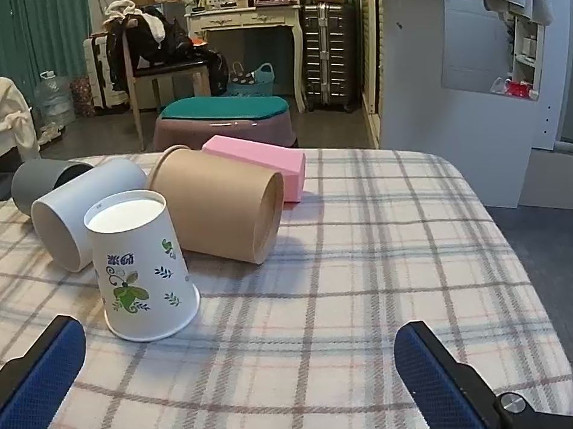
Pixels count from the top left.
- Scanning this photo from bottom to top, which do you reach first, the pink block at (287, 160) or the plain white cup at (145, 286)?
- The plain white cup.
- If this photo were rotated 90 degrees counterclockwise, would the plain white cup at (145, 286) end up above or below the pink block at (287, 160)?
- Below.
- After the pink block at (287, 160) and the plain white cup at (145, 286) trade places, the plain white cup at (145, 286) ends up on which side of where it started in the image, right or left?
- Right.
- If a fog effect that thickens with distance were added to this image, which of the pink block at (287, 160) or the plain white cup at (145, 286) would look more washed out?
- The pink block.
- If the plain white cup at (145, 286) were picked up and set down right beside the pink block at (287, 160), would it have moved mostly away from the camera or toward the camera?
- Away from the camera.
